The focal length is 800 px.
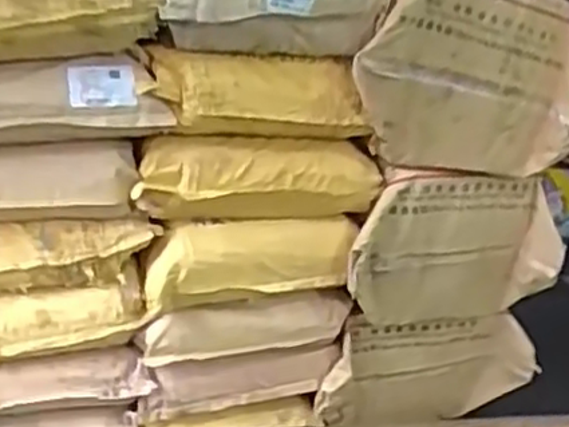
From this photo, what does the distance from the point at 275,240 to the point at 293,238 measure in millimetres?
39

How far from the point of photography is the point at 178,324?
4.633ft

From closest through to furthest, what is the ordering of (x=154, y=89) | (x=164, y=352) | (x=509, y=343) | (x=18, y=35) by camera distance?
(x=18, y=35)
(x=154, y=89)
(x=164, y=352)
(x=509, y=343)

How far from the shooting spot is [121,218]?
4.419 ft

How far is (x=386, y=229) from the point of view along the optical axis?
144.1 cm

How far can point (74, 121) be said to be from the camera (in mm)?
1264

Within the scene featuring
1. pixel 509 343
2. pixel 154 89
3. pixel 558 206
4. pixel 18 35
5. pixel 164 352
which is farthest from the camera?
pixel 558 206

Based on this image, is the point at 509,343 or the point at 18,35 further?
the point at 509,343

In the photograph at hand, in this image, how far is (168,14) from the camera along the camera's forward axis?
48.30 inches

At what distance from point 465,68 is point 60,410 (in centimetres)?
92.4

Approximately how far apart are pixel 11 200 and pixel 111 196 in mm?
160

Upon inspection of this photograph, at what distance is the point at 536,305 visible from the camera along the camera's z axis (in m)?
2.495

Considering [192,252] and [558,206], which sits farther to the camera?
[558,206]

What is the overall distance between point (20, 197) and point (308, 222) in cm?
50.1

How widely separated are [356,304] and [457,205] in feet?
0.867

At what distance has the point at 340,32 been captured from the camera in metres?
1.339

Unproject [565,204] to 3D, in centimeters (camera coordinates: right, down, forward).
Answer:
(91.3, -3.0, 263.0)

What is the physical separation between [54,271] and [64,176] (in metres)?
0.162

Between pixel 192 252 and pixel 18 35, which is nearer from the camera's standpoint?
pixel 18 35

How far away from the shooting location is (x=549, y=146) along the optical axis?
1.420m

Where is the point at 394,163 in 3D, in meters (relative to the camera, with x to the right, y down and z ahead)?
(0.195, -0.088, 1.431)

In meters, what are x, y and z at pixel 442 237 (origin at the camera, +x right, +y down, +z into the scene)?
(0.292, 0.045, 1.490)

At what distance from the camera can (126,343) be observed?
4.641 feet
